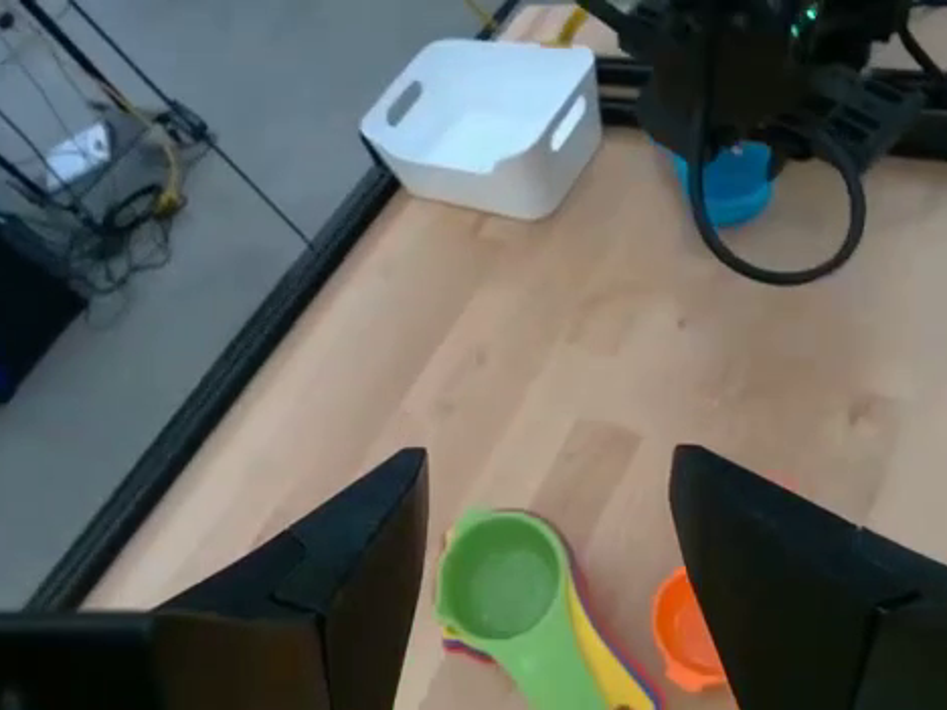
Sideways bump of the orange cup seen at (682, 636) with the gripper: leading edge is left or right, camera view? Answer: right
If a cursor moved straight across the picture from right to left, would it pass the orange cup seen at (682, 636) before the green measuring cup seen at (502, 569)? Answer: yes
